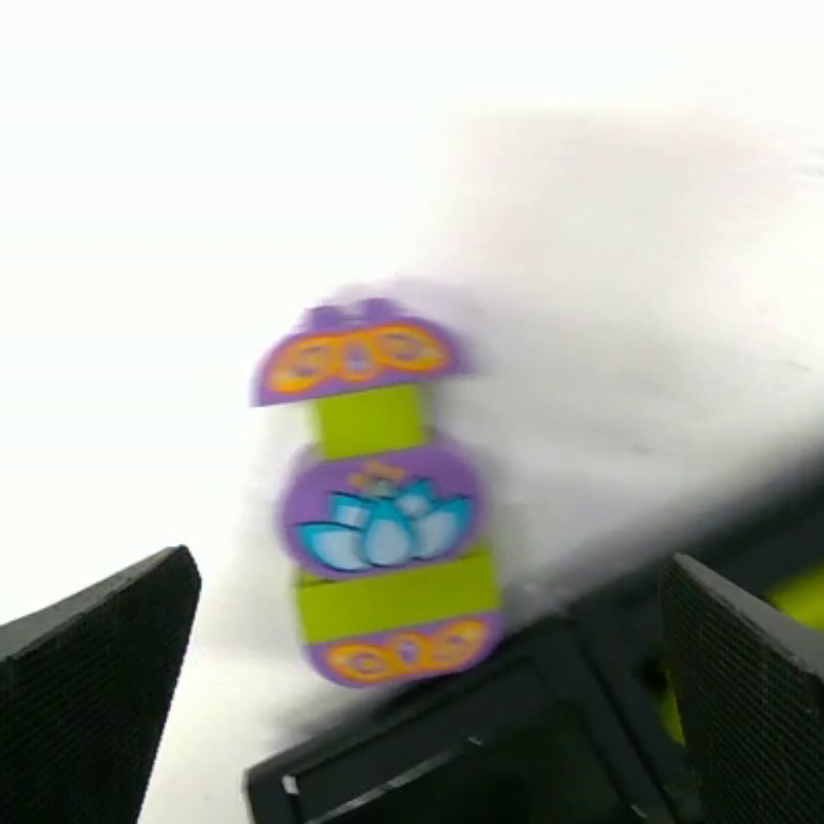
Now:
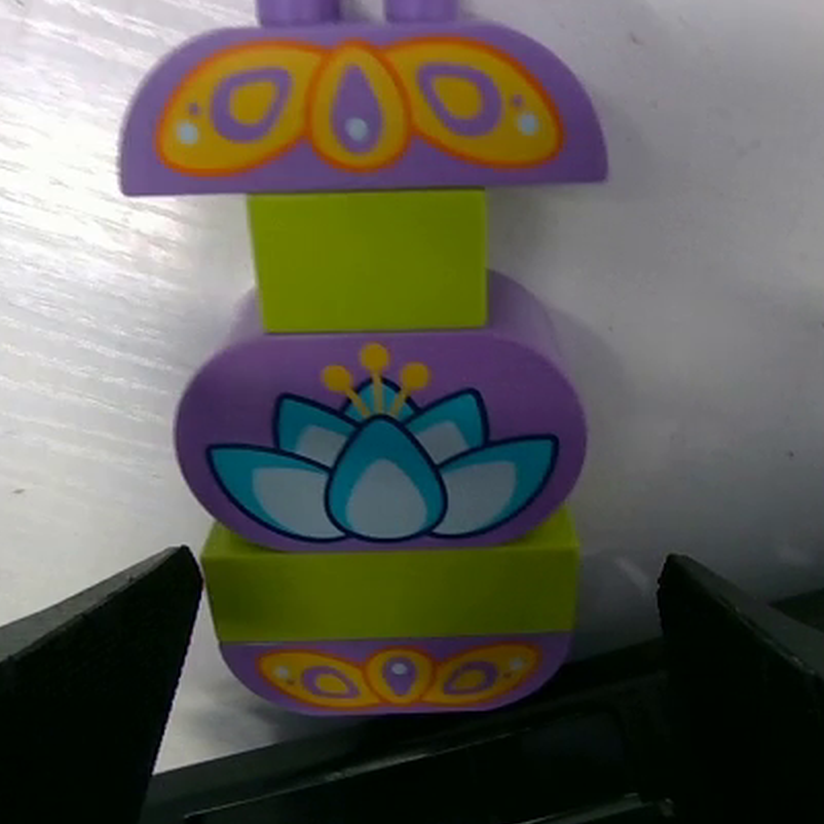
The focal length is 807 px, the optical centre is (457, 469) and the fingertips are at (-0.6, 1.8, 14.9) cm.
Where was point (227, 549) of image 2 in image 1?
[309, 584]
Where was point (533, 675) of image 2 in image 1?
[483, 640]
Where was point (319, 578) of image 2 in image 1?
[358, 594]
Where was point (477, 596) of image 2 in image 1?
[444, 593]
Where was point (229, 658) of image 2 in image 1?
[309, 655]
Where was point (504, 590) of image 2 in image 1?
[458, 587]
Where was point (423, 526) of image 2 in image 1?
[410, 555]
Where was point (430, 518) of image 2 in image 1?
[413, 550]
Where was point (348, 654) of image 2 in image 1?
[377, 642]
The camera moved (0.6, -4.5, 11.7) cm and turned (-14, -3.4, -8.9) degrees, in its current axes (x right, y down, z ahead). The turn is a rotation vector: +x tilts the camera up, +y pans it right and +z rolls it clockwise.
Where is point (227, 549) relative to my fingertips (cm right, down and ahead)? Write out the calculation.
In image 1: (309, 584)
Lens distortion: small
Corrected for the turn = (309, 584) rotated by (14, 3.4, 8.9) degrees = (358, 366)
Shift in y = 366 - 549 = -183 px
Pixels from centre = 366 - 469 = -103 px
Depth = (focal length * move down - pixels from centre * move ahead) / shift = (807 * (-4.5) - (-103) * 11.7) / (-183) = (-3631.5 - (-1205.1)) / (-183) = -2426.4 / (-183) = 13.3 cm
Right of the camera = (x - centre x) * depth / focal length = (227 - 457) * 13.3 / 807 = -3.8 cm
Down from the camera = (y - centre y) * depth / focal length = (549 - 469) * 13.3 / 807 = 1.3 cm
From the fingertips = (right, down, depth) - fingertips = (-3.8, 1.3, 13.3) - (-0.6, 1.8, 14.9) = (-3.2, -0.5, -1.6) cm
Between the fingers? maybe
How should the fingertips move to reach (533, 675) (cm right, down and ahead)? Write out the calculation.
In image 1: (483, 640)
Lens distortion: small
Corrected for the turn = (483, 640) rotated by (14, 3.4, 8.9) degrees = (519, 447)
Shift in y = 447 - 675 = -228 px
Pixels from centre = 447 - 469 = -22 px
Depth = (focal length * move down - pixels from centre * move ahead) / shift = (807 * (-4.5) - (-22) * 11.7) / (-228) = (-3631.5 - (-257.4)) / (-228) = -3374.1 / (-228) = 14.8 cm
Right of the camera = (x - centre x) * depth / focal length = (533 - 457) * 14.8 / 807 = 1.4 cm
Down from the camera = (y - centre y) * depth / focal length = (675 - 469) * 14.8 / 807 = 3.8 cm
From the fingertips = (right, down, depth) - fingertips = (1.4, 3.8, 14.8) - (-0.6, 1.8, 14.9) = (2.0, 2.0, -0.1) cm
Between the fingers? maybe
